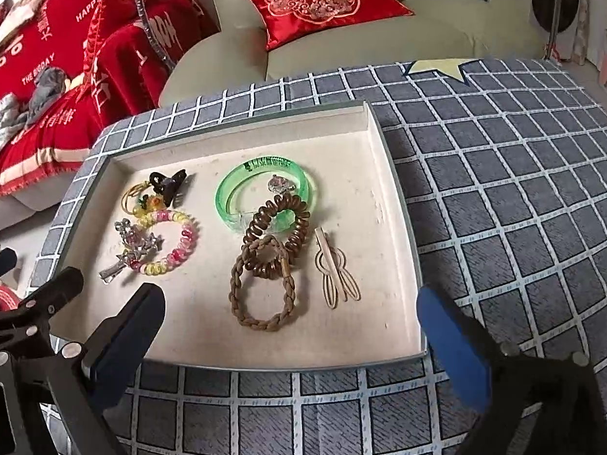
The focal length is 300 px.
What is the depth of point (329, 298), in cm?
18.3
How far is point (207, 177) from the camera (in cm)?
27.8
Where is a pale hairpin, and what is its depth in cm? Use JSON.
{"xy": [331, 260], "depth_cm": 19.5}
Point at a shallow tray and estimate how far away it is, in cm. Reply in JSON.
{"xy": [358, 203], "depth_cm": 22.3}
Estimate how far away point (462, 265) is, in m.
0.174
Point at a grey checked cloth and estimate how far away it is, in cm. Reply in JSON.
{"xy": [542, 220], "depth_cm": 17.2}
